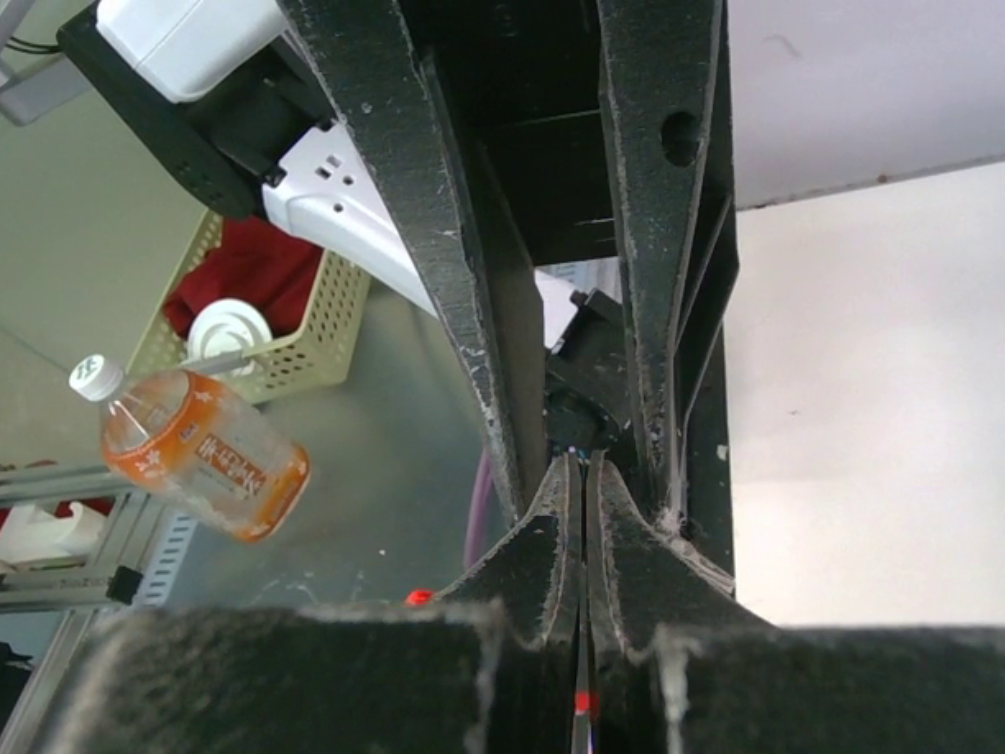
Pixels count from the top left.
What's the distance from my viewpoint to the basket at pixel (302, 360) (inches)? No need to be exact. 27 inches
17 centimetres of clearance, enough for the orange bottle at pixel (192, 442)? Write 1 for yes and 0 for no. 1
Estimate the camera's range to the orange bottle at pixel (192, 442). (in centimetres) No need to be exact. 53 centimetres
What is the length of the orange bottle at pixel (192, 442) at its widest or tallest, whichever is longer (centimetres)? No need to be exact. 20 centimetres
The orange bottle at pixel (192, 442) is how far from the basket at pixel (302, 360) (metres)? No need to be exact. 0.16 metres
